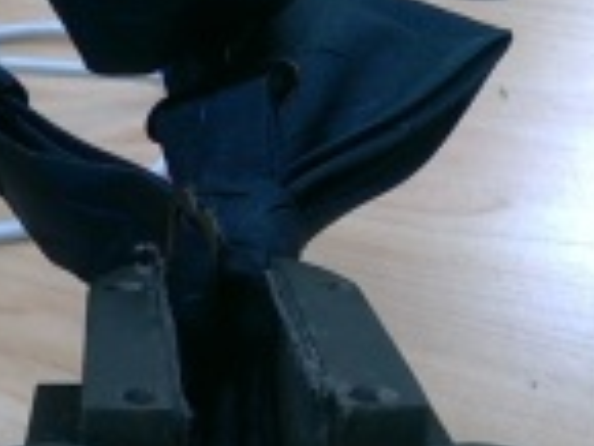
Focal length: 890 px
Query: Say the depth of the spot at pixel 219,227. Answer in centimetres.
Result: Approximately 11.0 centimetres.
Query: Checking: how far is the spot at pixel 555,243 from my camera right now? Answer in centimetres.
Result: 27.6 centimetres or so.
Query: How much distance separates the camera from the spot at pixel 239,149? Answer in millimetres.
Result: Somewhere near 123 millimetres.
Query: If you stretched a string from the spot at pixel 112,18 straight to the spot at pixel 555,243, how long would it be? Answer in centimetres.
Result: ~17.7 centimetres
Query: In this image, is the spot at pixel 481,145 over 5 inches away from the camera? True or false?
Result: True.
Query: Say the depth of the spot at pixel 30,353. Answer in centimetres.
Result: Around 23.0 centimetres.
